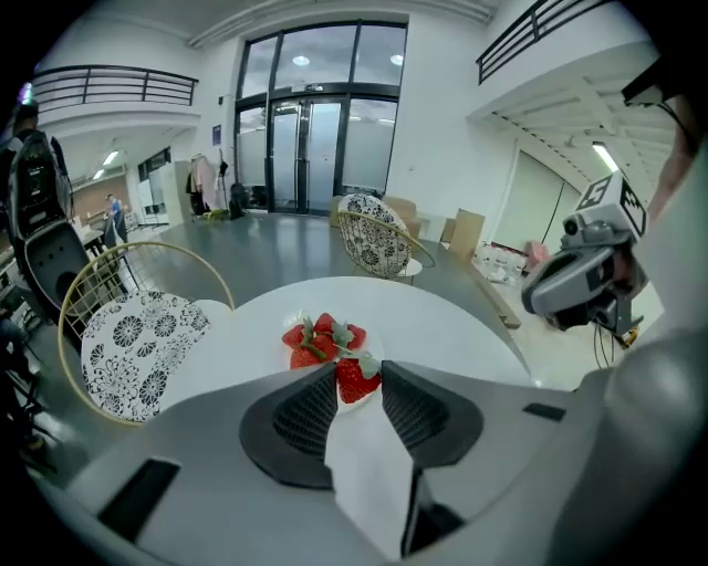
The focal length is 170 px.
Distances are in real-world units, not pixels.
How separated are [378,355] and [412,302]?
14.4cm

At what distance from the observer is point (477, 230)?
2.814 meters

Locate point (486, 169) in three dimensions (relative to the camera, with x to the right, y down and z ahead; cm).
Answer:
(234.3, -204.0, 226.1)

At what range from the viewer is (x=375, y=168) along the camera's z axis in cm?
282.7

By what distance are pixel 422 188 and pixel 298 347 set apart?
3.276 metres

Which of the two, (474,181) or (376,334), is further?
(474,181)

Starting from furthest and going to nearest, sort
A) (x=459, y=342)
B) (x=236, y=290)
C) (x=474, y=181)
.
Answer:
(x=474, y=181)
(x=236, y=290)
(x=459, y=342)

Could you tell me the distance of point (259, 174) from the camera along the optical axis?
2923mm

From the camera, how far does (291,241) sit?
2364 mm

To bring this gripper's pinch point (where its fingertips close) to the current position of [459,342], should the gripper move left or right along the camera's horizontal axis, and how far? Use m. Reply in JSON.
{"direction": "right", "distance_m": 0.152}

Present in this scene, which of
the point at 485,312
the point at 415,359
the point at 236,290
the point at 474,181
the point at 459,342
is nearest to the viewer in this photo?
the point at 415,359

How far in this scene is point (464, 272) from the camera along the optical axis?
239.4cm

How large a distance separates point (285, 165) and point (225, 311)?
363.8 cm

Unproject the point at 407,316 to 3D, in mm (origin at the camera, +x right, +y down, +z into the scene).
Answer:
(84, 59, 270)

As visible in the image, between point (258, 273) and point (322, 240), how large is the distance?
114.2 centimetres

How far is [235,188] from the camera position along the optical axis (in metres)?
2.749

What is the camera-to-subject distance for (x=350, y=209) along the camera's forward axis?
62.8 cm

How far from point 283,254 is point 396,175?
230.6cm

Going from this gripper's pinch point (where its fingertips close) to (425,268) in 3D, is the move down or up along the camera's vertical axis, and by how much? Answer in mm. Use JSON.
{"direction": "up", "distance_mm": 239}

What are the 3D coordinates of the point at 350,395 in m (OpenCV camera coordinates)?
(-0.005, 0.082, 0.107)

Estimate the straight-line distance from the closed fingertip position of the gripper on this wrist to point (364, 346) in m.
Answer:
0.099

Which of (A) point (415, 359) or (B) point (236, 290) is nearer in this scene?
(A) point (415, 359)

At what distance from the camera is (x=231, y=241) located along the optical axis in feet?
7.111

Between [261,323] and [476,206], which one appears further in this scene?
[476,206]

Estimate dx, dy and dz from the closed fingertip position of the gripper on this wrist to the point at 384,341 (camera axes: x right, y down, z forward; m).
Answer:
(0.029, 0.030, 0.113)

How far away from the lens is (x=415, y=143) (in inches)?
89.02

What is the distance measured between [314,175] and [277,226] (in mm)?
1290
